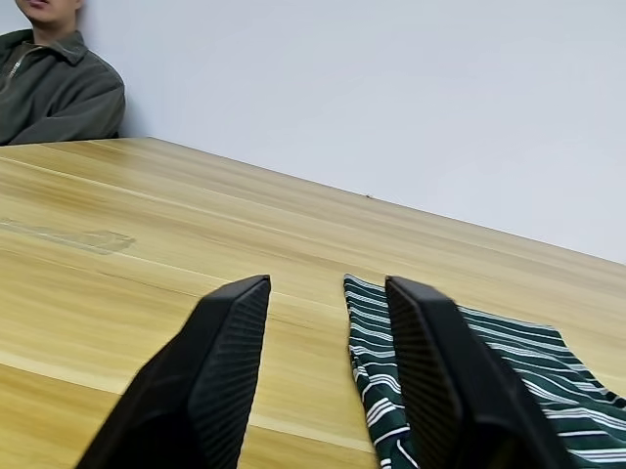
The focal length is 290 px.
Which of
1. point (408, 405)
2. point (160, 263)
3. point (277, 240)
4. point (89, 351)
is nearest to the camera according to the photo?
point (408, 405)

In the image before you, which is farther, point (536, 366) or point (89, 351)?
point (536, 366)

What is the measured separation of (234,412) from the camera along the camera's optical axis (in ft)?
0.226

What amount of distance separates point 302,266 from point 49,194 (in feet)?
1.191

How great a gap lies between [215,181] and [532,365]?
2.102ft

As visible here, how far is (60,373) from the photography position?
0.194 metres

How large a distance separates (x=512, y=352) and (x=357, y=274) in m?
0.209

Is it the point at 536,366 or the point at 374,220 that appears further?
the point at 374,220

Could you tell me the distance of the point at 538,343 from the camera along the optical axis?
1.254 feet

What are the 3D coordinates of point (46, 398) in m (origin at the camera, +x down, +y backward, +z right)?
(0.089, -0.178, -0.165)

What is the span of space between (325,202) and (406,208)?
0.297 m

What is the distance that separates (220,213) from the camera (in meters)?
0.508

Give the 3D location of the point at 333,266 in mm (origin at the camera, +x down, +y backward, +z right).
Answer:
(20, -439, 24)

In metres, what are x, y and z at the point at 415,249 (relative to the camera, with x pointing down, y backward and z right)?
(-0.006, -0.591, 0.196)

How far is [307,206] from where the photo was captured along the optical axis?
0.658 metres

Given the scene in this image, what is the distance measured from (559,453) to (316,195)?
722 millimetres

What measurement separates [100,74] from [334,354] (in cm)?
93.9

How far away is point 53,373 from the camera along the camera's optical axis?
0.192 meters

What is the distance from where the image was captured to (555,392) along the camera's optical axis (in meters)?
0.300

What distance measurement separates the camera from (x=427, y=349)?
0.064 metres

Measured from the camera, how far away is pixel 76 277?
0.278m

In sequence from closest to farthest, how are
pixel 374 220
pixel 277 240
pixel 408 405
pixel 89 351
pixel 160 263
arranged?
pixel 408 405 < pixel 89 351 < pixel 160 263 < pixel 277 240 < pixel 374 220

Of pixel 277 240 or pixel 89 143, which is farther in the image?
pixel 89 143
